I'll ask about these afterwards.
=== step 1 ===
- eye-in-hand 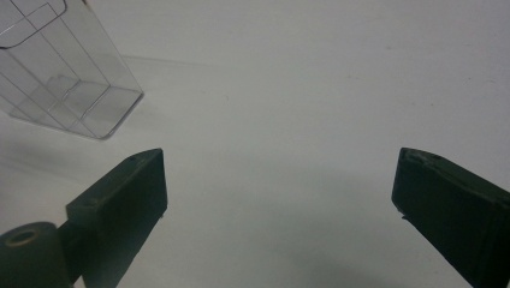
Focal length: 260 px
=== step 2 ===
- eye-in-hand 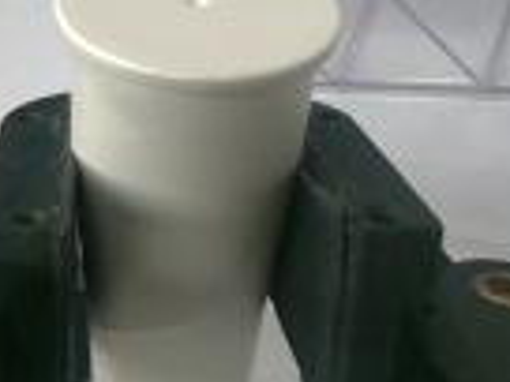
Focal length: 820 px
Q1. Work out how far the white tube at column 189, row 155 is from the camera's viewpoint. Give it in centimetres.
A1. Approx. 7.6 centimeters.

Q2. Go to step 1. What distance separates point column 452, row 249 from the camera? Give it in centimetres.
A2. Approx. 7.2 centimeters.

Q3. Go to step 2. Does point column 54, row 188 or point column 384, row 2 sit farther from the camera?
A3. Point column 384, row 2.

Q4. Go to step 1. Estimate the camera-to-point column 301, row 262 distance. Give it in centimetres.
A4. Approx. 13.7 centimeters.

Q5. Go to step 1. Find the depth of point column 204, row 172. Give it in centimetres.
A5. Approx. 17.9 centimeters.

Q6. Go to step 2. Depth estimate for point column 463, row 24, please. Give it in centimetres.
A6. Approx. 16.8 centimeters.

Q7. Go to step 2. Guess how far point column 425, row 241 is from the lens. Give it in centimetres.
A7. Approx. 7.6 centimeters.

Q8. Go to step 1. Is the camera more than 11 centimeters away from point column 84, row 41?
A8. Yes.

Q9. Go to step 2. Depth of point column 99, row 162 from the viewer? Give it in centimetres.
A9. Approx. 8.1 centimeters.

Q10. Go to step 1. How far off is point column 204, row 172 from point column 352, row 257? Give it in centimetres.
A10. Approx. 10.3 centimeters.

